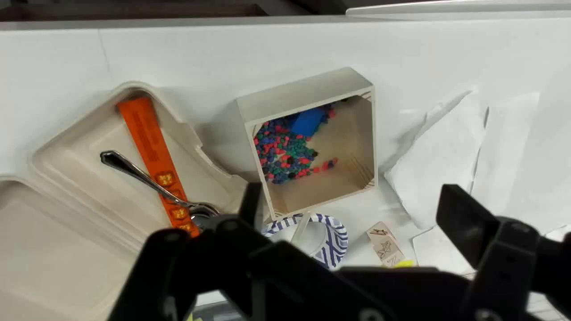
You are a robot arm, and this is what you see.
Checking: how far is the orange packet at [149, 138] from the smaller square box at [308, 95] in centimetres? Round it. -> Roughly 17 centimetres
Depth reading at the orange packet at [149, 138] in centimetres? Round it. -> Roughly 34 centimetres
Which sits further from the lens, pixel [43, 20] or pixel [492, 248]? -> Pixel [43, 20]
